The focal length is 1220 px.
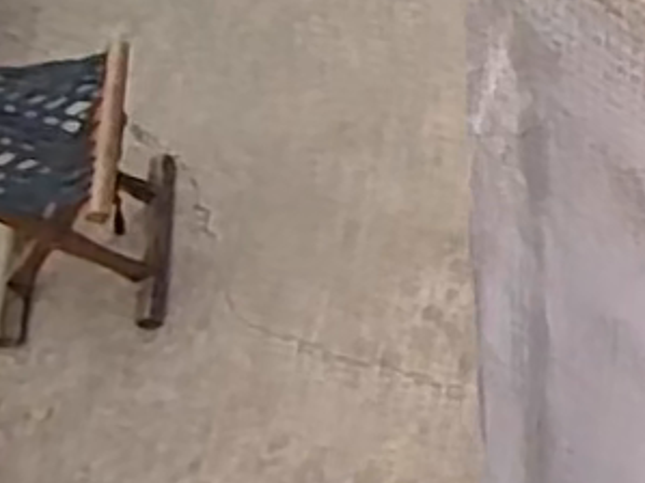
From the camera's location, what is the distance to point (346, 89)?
6.357ft

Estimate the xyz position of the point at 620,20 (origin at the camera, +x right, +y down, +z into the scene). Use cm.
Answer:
(8.4, -6.3, 33.7)

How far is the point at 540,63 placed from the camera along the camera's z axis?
388 mm

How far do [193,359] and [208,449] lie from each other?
0.149 metres

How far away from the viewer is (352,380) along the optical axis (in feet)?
5.436

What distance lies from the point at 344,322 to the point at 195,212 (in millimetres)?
301

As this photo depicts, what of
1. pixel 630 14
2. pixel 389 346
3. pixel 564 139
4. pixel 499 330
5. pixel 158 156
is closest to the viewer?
pixel 630 14

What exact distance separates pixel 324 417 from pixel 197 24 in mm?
752

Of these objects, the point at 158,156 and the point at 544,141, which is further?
the point at 158,156

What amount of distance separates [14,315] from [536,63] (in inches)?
57.67

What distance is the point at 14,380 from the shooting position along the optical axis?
1.730 m

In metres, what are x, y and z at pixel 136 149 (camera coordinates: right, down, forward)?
(-0.267, -0.139, 1.902)

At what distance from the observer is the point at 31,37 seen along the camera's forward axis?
83.35 inches

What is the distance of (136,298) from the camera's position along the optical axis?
1.773m

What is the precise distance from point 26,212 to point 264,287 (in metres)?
0.328

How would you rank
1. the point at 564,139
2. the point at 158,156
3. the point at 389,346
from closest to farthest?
the point at 564,139
the point at 389,346
the point at 158,156

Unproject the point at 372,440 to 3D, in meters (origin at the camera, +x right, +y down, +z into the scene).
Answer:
(0.068, 0.255, 1.627)

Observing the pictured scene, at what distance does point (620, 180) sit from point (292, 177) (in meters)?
1.491

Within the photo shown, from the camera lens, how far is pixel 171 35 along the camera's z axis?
6.763 feet

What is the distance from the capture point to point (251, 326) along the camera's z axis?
1.729 metres

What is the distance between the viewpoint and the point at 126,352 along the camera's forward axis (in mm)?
1736

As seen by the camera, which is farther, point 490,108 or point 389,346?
point 389,346

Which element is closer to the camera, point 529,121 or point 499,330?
point 529,121
